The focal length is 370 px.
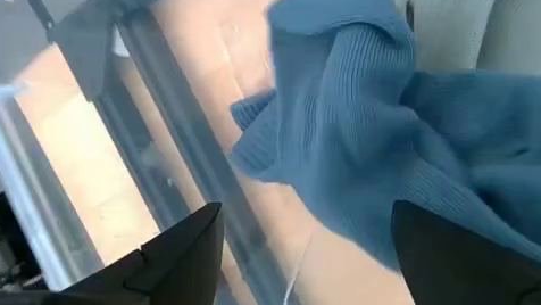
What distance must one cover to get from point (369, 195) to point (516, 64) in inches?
3.79

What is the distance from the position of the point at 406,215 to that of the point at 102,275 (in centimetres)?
7.3

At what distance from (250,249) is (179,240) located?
21.3cm

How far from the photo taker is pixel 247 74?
250 millimetres

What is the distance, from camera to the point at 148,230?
12.47 inches

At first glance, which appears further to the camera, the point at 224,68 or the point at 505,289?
the point at 224,68

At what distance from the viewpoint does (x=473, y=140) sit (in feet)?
0.38

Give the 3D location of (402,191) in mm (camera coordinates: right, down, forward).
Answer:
(40, 12, 111)

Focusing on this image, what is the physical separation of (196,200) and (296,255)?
0.293 feet

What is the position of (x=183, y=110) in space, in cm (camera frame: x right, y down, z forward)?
(-6.5, -3.1, 27.6)

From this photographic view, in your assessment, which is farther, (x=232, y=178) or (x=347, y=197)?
(x=232, y=178)

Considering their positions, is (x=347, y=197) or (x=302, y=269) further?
(x=302, y=269)

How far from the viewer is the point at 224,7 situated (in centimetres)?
24.3

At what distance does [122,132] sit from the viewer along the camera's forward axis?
0.974 ft

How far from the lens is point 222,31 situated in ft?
0.82

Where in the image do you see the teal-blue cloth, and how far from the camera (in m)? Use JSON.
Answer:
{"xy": [417, 146], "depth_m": 0.113}

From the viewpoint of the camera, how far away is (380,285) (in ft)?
0.82

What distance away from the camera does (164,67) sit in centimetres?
27.3
